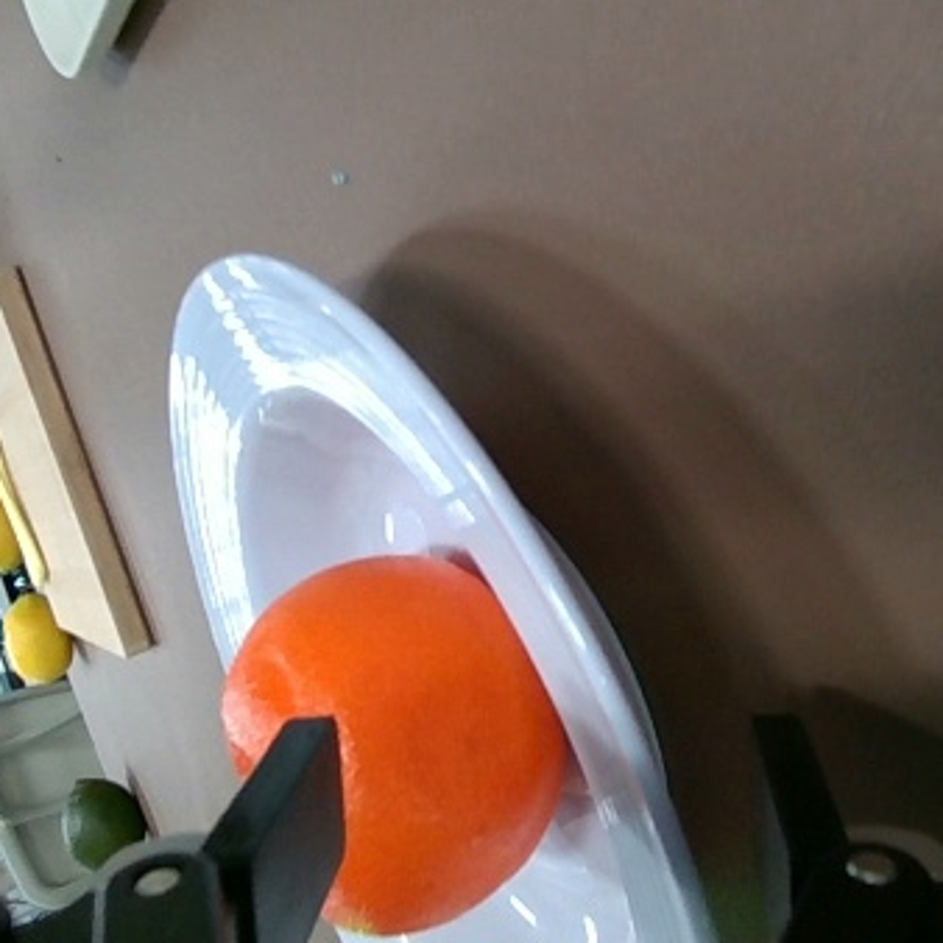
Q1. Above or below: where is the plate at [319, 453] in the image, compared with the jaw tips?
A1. above

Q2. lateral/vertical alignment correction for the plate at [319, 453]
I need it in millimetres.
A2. left by 58 / up by 29

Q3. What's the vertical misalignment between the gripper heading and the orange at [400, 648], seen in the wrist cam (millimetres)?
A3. up by 6

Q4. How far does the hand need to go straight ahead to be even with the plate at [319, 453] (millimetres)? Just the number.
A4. 96

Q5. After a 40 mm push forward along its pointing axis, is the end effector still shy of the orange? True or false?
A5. false

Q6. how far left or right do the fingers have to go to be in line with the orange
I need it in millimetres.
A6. left by 27

